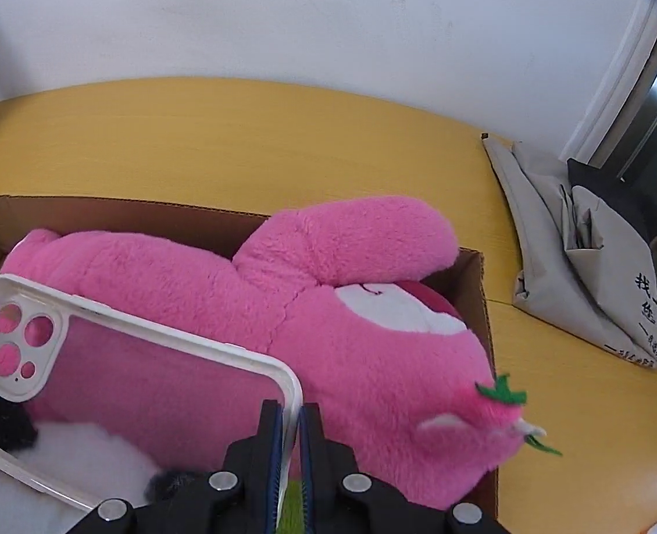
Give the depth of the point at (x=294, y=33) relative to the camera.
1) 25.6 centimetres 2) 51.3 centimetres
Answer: 2
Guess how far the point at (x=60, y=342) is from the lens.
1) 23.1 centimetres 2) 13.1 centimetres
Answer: 2
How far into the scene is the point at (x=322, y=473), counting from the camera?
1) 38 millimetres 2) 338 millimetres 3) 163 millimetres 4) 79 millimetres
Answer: 4
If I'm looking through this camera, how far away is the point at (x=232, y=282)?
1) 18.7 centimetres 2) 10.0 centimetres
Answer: 1
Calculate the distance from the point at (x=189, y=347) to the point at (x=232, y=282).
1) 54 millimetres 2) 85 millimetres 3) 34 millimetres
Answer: 1
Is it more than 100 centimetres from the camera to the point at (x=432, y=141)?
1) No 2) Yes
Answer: 1
